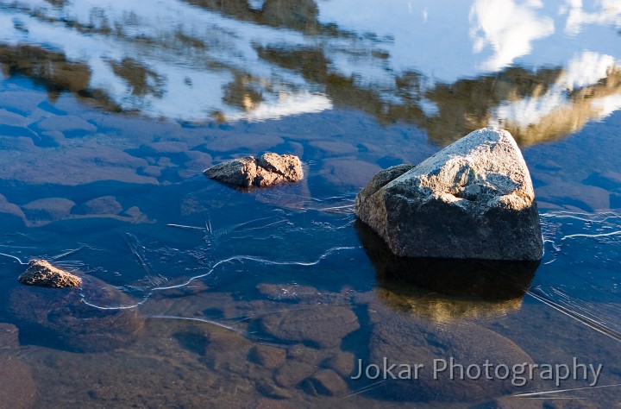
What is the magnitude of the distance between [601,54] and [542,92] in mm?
2669

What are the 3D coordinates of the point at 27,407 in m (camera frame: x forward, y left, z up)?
(3.88, 1.56, -1.12)

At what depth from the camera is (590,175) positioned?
7266mm

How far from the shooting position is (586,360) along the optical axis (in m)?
4.55

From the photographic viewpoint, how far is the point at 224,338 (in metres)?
4.52

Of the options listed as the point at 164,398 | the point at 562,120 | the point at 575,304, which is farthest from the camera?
the point at 562,120

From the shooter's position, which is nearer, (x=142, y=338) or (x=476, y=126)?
(x=142, y=338)

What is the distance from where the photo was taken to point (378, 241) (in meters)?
5.82

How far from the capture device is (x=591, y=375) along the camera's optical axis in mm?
4410

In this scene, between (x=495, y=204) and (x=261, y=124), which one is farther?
(x=261, y=124)

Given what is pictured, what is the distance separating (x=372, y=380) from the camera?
14.0ft

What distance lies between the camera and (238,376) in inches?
166

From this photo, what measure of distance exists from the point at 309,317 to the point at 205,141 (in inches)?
130

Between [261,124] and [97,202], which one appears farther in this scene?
[261,124]

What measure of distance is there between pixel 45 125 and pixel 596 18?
1131 centimetres

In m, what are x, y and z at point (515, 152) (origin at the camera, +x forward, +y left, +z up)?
(5.76, -1.68, 0.43)

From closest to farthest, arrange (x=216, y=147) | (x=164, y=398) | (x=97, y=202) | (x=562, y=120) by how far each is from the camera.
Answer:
(x=164, y=398), (x=97, y=202), (x=216, y=147), (x=562, y=120)

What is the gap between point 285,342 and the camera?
14.9ft

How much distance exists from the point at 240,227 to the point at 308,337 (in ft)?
5.10

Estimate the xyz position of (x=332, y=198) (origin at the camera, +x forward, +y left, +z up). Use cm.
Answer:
(645, -20, 5)

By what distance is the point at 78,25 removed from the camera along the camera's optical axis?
1180cm

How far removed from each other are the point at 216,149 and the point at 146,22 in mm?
5819

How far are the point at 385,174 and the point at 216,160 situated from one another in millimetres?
1892
